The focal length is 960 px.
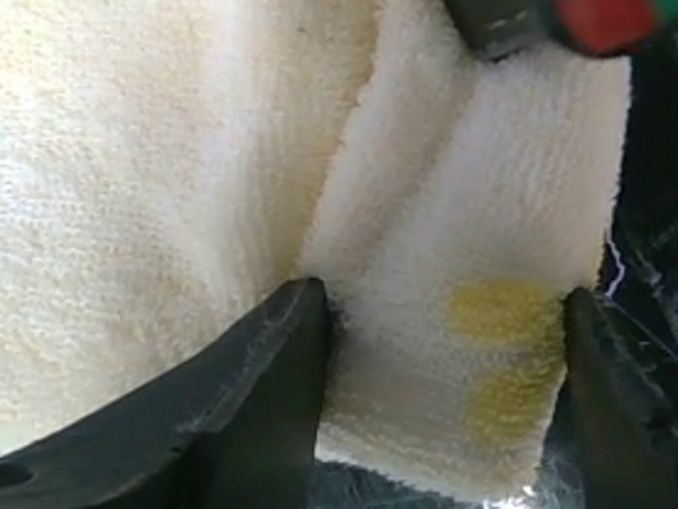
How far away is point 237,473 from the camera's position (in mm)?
97

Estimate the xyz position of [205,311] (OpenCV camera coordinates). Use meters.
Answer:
(-0.020, 0.008, 0.151)

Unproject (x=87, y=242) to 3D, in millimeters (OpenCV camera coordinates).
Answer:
(-38, -2, 151)

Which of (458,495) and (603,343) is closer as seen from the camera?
(603,343)

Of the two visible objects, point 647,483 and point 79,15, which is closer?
point 647,483

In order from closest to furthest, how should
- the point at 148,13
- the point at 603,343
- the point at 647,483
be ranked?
the point at 647,483 → the point at 603,343 → the point at 148,13

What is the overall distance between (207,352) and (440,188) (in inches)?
1.63

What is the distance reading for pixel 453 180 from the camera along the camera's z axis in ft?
0.444

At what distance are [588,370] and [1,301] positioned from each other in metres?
0.088

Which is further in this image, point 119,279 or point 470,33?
point 119,279

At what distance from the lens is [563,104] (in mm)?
131

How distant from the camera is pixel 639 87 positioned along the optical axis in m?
0.140

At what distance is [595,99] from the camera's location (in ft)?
0.432

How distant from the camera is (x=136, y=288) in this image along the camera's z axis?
5.95 inches

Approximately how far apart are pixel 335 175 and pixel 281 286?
19 mm

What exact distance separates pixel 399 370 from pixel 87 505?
0.083m

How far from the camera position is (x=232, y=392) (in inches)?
4.05

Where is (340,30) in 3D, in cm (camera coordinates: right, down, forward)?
(0.0, -3.2, 13.7)

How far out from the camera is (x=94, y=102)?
14.7 centimetres

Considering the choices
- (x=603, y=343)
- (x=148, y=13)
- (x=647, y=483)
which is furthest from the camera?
(x=148, y=13)

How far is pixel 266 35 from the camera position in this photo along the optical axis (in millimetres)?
138

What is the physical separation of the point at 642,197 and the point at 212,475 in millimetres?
87
